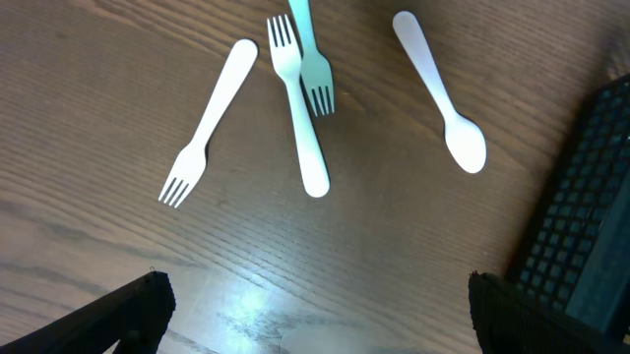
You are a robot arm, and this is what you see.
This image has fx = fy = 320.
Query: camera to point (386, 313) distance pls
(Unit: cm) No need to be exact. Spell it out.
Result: twenty-nine centimetres
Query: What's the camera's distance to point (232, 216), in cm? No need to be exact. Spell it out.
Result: twenty-nine centimetres
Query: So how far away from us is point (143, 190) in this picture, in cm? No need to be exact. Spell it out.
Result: twenty-eight centimetres
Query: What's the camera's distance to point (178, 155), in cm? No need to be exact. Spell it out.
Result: twenty-nine centimetres
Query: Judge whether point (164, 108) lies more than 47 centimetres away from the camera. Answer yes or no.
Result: no
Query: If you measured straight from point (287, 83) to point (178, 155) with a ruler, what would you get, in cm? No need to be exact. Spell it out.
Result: twelve centimetres
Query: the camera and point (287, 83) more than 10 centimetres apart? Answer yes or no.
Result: yes
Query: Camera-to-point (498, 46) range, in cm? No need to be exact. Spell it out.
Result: twenty-nine centimetres
